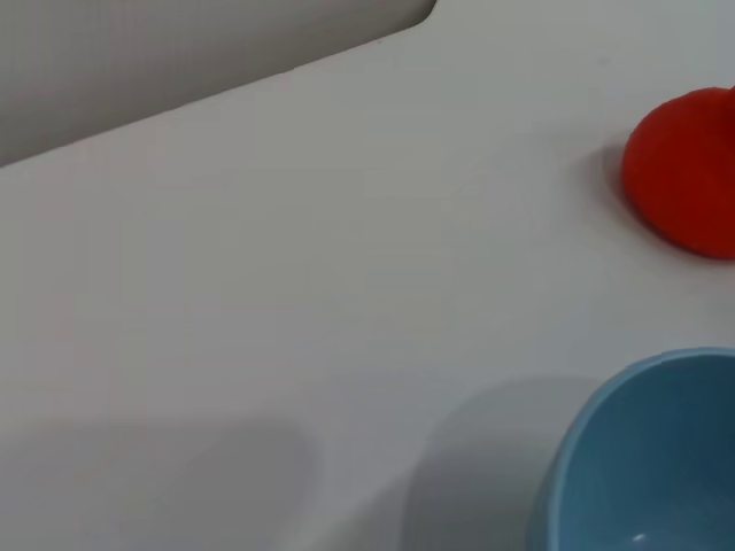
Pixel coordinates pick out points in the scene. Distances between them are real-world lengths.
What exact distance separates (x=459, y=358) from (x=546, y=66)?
21.7 centimetres

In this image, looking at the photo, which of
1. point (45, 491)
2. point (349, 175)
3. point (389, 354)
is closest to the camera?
point (45, 491)

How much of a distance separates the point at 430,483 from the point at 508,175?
0.170 metres

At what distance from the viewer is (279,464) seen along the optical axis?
0.793 feet

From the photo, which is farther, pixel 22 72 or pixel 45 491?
pixel 22 72

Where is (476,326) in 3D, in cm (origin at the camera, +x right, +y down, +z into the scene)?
(4.9, 2.0, 29.2)

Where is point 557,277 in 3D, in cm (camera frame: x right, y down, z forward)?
(8.9, -0.1, 31.7)

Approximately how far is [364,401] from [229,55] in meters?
0.208

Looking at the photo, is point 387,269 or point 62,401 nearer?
point 62,401

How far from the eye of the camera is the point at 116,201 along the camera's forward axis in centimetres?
29.7

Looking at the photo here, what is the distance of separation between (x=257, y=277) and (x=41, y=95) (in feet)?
0.431

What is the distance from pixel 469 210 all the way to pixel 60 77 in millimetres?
194

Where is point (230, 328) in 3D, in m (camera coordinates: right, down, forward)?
(-0.050, 0.019, 0.270)

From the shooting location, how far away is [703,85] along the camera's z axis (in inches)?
17.01

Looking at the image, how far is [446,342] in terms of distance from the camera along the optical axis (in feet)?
0.935

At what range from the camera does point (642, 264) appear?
1.090 feet

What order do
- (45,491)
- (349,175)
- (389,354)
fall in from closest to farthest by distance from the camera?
1. (45,491)
2. (389,354)
3. (349,175)

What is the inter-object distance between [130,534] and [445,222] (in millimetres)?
186

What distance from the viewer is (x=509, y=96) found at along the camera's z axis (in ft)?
1.280

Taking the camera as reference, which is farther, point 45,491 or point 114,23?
point 114,23

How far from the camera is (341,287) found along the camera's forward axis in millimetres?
292

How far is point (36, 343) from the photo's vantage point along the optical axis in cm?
25.2

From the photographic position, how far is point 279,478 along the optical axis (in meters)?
0.239
